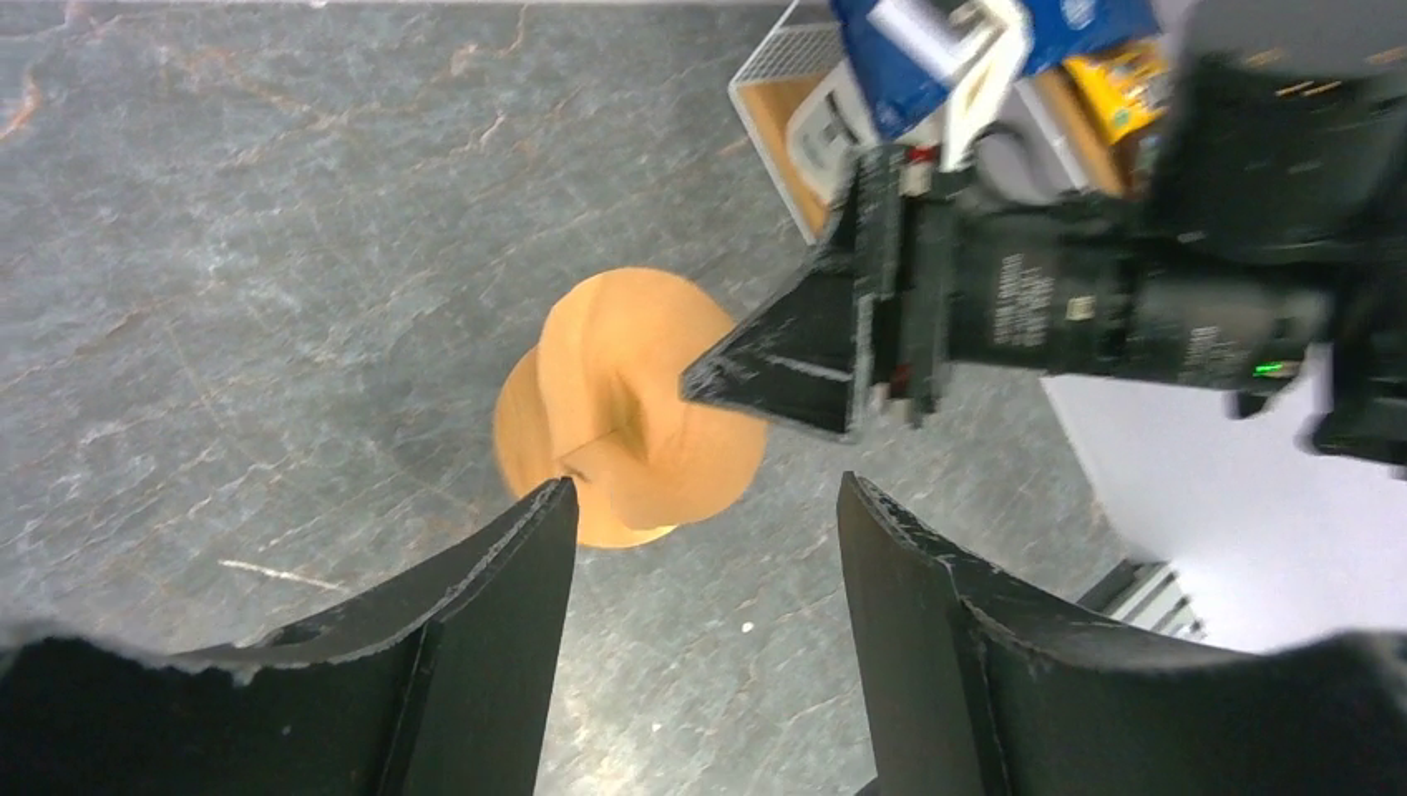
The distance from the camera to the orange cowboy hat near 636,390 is 33 cm.
